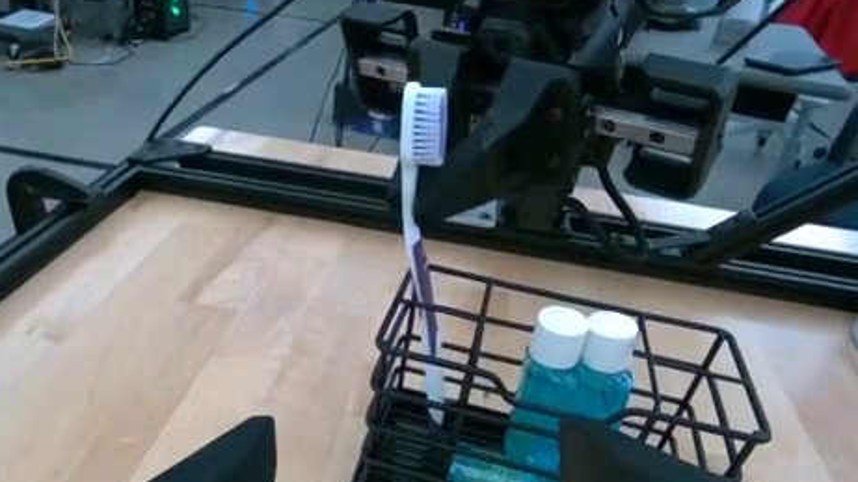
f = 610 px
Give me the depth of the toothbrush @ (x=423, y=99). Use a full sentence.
Looking through the camera, the toothbrush @ (x=423, y=99) is about 225 mm away.
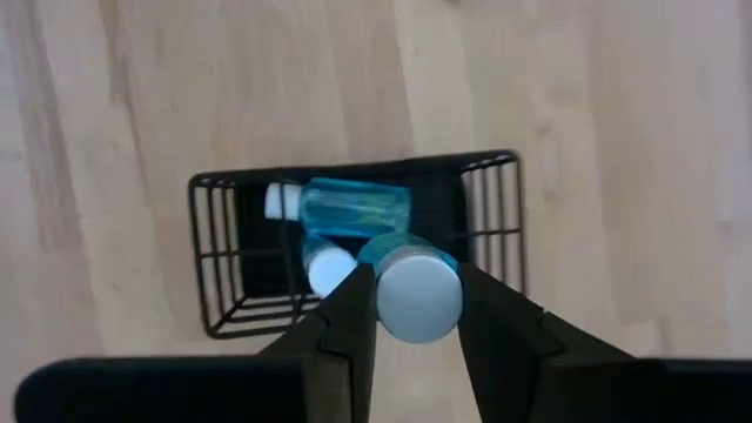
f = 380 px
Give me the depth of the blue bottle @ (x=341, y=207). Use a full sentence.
Looking through the camera, the blue bottle @ (x=341, y=207) is about 238 mm away.
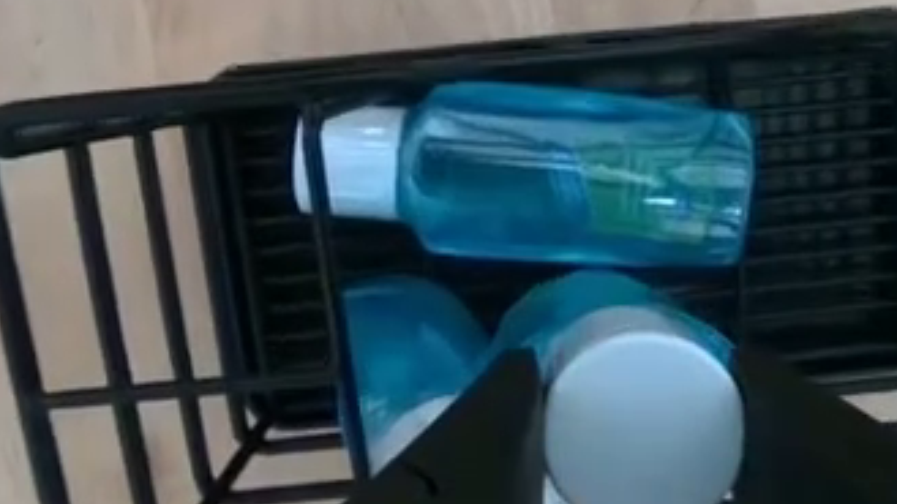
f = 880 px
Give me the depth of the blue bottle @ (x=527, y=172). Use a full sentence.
Looking through the camera, the blue bottle @ (x=527, y=172) is about 173 mm away.
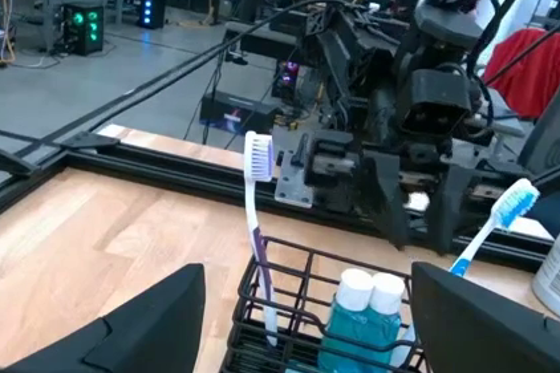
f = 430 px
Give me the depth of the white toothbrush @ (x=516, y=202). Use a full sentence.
Looking through the camera, the white toothbrush @ (x=516, y=202) is about 265 mm away.
